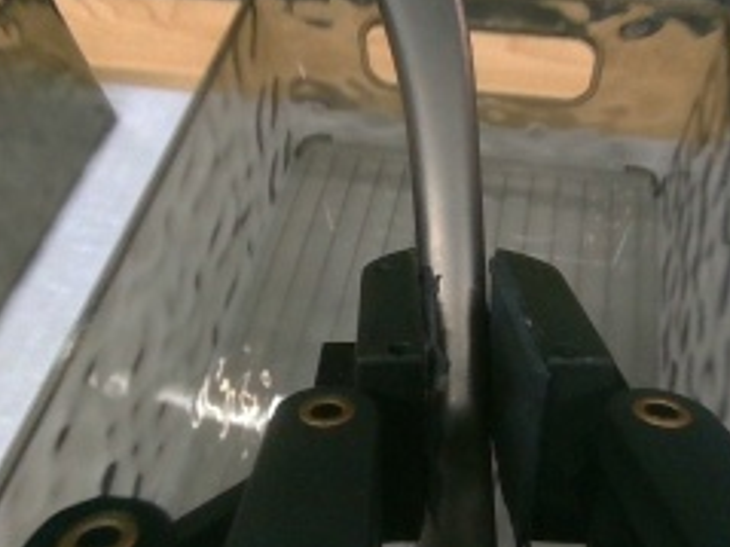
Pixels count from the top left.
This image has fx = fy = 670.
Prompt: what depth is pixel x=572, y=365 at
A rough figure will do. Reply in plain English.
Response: Pixel x=572, y=365 sits about 7 centimeters away.

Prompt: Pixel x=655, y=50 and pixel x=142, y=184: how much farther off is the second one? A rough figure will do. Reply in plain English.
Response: Estimated 7 centimeters.

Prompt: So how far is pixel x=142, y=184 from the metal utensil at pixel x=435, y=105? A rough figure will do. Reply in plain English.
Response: My estimate is 21 centimeters.

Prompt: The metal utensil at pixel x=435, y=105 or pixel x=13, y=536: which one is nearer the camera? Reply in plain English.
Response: The metal utensil at pixel x=435, y=105 is closest.

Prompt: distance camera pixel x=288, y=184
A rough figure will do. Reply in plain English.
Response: 27 centimeters from the camera.

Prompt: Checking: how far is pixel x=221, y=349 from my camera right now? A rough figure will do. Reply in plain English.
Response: Its depth is about 23 centimeters.

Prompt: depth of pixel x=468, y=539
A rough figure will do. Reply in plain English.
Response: 9 centimeters from the camera.

